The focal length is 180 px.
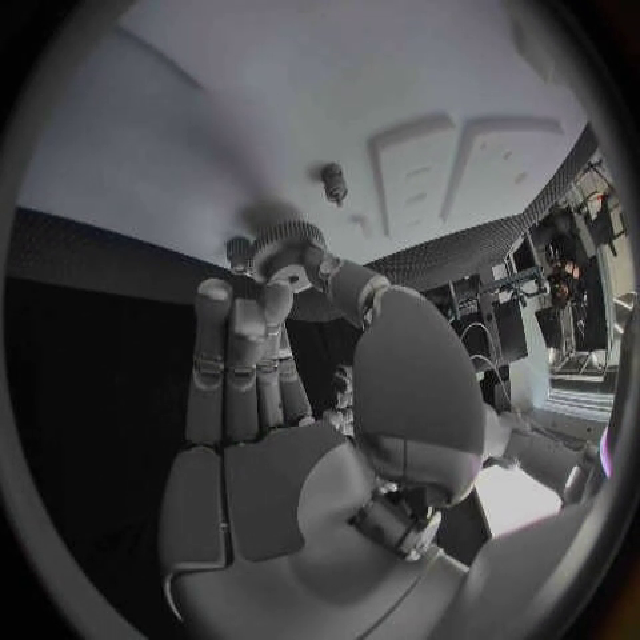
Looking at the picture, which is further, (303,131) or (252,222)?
(252,222)

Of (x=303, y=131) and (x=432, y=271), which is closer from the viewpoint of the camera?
(x=303, y=131)

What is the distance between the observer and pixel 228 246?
0.456 ft

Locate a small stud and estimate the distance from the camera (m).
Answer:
(334, 182), 0.094 m

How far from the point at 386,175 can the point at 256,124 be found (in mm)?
81

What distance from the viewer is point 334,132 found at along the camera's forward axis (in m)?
0.075

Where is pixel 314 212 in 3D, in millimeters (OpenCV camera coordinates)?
(0, -68, 134)

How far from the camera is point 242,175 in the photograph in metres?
0.088

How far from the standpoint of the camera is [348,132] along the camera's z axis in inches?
2.95

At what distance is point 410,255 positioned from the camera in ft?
0.847

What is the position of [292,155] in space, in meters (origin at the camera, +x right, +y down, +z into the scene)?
(-0.012, -0.073, 0.084)

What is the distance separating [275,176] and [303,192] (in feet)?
0.078

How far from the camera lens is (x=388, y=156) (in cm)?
8.4

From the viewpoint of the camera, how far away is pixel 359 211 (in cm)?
14.1

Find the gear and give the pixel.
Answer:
(288,248)

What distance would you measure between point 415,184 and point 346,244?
0.094m

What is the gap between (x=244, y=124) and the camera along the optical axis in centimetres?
6.1

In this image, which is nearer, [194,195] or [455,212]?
[194,195]

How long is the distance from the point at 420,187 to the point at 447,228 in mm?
114
